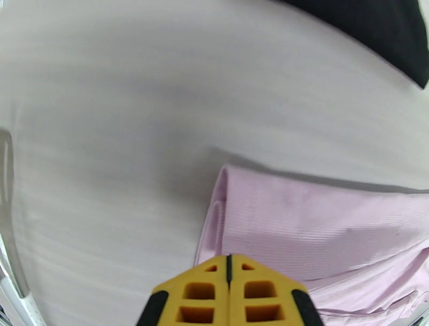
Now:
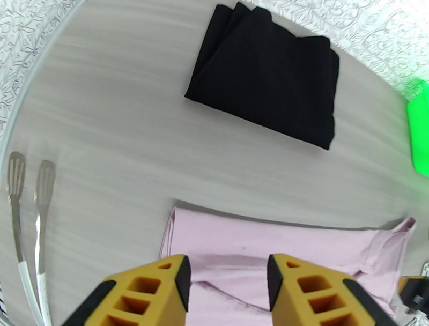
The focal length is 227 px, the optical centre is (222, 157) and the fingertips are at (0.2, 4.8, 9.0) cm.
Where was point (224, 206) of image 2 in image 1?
[299, 164]
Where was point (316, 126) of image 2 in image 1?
[404, 41]
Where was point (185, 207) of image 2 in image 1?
[239, 166]
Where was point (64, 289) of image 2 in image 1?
[63, 310]
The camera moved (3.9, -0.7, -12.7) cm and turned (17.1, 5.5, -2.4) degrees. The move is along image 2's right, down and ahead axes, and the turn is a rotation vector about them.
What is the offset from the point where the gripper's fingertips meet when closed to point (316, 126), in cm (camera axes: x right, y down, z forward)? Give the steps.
Same point in image 1: (404, 41)
Lens distortion: too large to triangulate
Depth by eye ≈ 30.5 cm
Right of the camera ≈ 13.5 cm
Down from the camera ≈ -4.4 cm
From the fingertips = (right, down, depth) - fingertips = (13.5, -4.4, 30.5) - (0.2, 4.8, 9.0) = (13.3, -9.2, 21.5) cm
If I closed now, would that point be between the fingertips? no
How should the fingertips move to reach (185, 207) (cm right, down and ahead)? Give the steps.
Same point in image 1: (239, 166)
Lens distortion: small
Without the rotation = (239, 166) rotated by (-17.1, -5.5, 2.4) degrees = (215, 237)
Shift in x = 215 - 185 = 30 px
Pixels from centre = 215 - 222 = -7 px
Depth = (focal length * move right - pixels from centre * move ahead) / shift = (227 * 3.9 - (-7) * (-12.7)) / 30 = (885.3 - 88.9) / 30 = 796.4 / 30 = 26.5 cm
Right of the camera ≈ -4.5 cm
Down from the camera ≈ 6.0 cm
From the fingertips = (right, down, depth) - fingertips = (-4.5, 6.0, 26.5) - (0.2, 4.8, 9.0) = (-4.7, 1.2, 17.5) cm
If I closed now, would that point be between the fingertips? no
